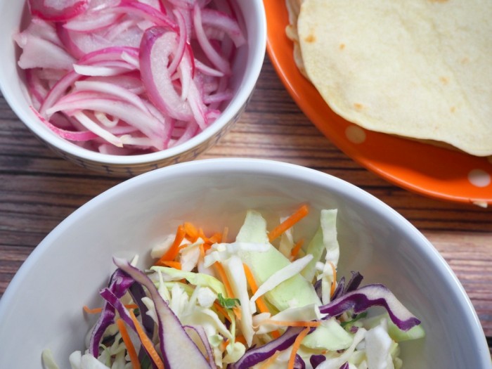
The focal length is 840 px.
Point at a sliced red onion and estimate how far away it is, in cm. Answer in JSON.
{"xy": [118, 112], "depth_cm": 39.5}
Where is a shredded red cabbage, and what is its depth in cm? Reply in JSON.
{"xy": [370, 301], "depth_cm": 34.8}
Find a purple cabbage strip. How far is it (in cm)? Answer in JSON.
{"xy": [168, 324], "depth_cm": 32.7}
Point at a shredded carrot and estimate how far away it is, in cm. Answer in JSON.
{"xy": [292, 323], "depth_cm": 33.6}
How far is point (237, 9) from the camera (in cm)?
42.0
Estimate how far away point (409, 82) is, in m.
0.430
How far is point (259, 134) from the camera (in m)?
0.438
